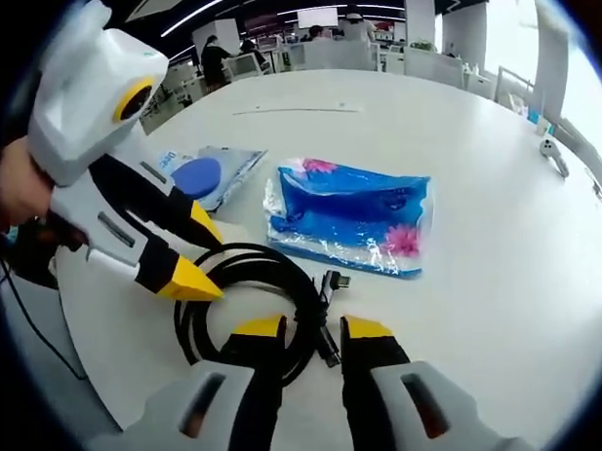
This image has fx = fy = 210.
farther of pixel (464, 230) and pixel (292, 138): pixel (292, 138)
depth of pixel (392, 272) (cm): 13.7
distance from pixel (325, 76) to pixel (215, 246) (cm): 74.1
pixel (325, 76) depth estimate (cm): 60.8
